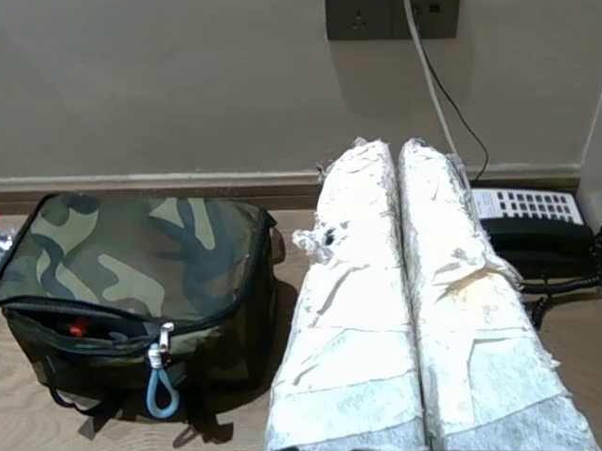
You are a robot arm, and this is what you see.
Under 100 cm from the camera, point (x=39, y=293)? Yes.
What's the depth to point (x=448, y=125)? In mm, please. 921 mm.
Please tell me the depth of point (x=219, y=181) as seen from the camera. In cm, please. 102.3 cm.
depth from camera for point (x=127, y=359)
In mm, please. 722 mm.
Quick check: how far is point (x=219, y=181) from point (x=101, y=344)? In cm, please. 38.2 cm.
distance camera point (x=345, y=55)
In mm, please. 844 mm.
